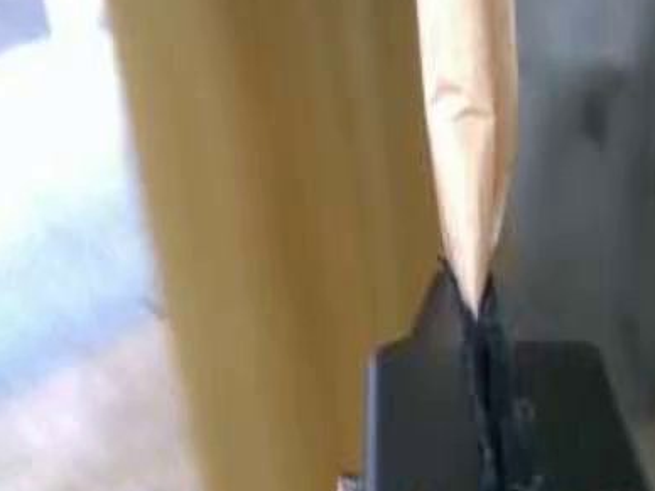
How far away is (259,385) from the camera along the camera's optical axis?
0.72 metres

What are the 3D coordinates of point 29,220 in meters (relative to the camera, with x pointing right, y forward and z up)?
(-0.599, 1.728, 0.035)

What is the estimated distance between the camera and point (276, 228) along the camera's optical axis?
27.83 inches

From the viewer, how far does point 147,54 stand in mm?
618

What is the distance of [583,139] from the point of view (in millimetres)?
860

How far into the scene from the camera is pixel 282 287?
0.72m

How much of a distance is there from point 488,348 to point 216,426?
600 mm

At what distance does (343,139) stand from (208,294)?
0.16 m

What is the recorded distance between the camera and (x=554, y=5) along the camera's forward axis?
36.46 inches

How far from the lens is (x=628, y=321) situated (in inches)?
32.73

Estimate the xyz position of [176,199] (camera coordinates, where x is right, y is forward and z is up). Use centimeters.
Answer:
(-11.4, 64.8, 2.5)

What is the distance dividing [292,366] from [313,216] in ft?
0.34

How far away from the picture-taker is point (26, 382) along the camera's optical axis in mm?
1206

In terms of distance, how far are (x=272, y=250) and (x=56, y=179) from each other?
130.9cm

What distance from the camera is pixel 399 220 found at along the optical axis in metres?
0.79

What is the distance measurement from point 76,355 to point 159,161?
2.212 ft

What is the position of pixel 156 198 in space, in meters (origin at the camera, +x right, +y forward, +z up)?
(-0.127, 0.633, 0.025)

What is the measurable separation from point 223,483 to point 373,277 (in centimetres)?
20.0
